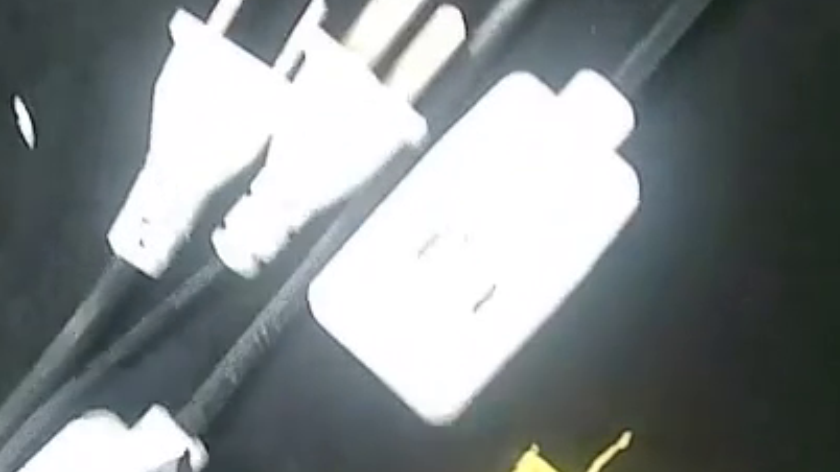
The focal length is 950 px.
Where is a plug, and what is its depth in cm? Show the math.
Position in the image: (218, 97)
Edge pixels: (155, 90), (266, 139)
Size in the image = √((266 - 155)² + (139 - 90)²) = 121 px
Actual size ≈ 1.9 cm
Distance from the camera = focal length × actual size / size in the image = 950 × 1.9 / 121 = 14.9 cm
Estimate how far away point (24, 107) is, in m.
0.16
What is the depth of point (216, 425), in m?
0.16
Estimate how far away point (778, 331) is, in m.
0.15
